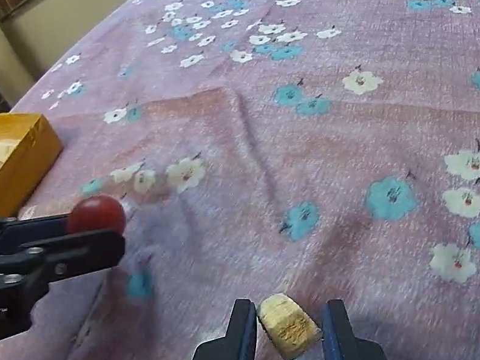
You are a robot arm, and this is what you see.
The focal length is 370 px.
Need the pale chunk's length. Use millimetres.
~21 mm.
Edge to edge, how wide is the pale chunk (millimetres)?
~14 mm.
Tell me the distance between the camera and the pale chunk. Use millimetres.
~114 mm.
